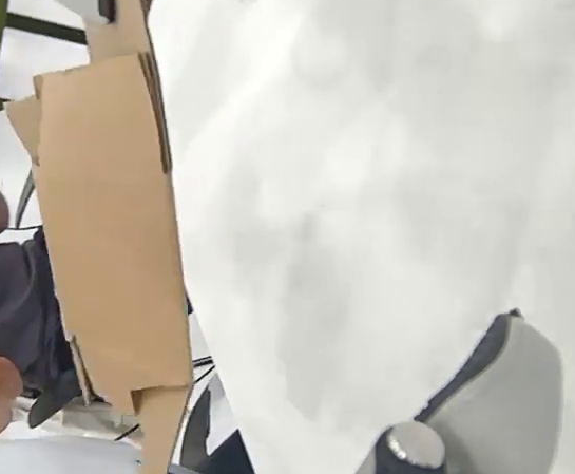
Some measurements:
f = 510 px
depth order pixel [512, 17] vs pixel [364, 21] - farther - Pixel [364, 21]
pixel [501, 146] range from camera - 0.275 meters
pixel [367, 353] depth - 0.333 meters
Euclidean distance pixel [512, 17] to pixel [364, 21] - 0.100 meters
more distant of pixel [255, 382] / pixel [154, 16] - Pixel [154, 16]
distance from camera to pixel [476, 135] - 0.286 meters
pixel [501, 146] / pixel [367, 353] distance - 0.139 meters
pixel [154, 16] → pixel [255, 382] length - 0.456 meters
